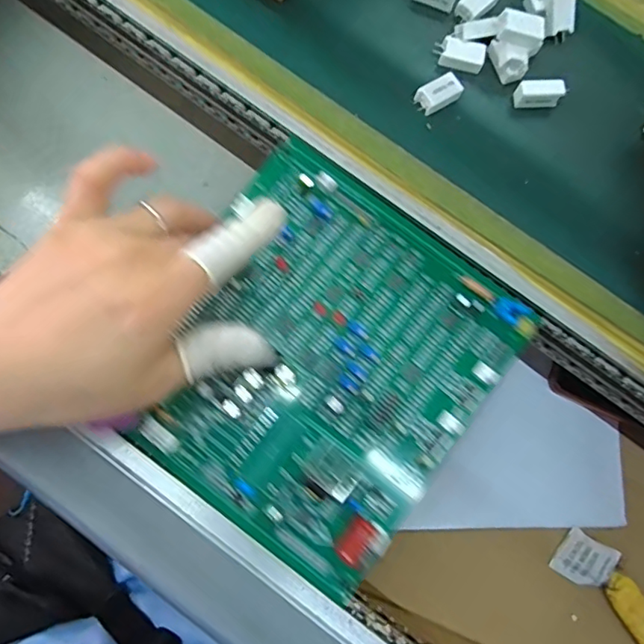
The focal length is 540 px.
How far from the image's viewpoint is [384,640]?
0.896 ft

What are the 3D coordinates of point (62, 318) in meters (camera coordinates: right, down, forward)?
(-0.098, -0.001, 0.202)

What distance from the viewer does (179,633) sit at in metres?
0.368

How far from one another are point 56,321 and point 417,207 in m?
0.196

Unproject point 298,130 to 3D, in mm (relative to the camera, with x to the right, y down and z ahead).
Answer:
(-14, -112, 313)

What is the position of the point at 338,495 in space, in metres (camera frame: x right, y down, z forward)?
(0.008, 0.091, 0.282)

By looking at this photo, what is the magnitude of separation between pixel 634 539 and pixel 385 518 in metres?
0.298

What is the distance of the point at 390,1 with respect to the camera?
32.7 centimetres

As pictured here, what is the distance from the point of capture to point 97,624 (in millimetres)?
364

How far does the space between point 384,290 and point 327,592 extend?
0.162 m

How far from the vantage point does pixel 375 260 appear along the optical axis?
1.001 feet

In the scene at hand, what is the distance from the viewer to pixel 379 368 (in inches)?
11.57

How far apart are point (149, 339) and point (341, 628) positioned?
174 mm

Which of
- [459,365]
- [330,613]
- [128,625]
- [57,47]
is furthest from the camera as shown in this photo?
[57,47]

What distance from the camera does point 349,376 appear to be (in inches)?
11.49

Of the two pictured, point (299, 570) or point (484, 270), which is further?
point (484, 270)

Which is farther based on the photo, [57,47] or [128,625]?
[57,47]

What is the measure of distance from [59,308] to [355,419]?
15.6 centimetres

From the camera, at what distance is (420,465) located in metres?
0.286

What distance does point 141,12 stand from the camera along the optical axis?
1.054 ft

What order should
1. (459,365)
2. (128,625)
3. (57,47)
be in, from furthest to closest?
(57,47) > (128,625) > (459,365)

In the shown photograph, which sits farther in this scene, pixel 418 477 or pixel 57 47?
pixel 57 47

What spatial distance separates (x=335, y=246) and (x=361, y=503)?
14.1cm
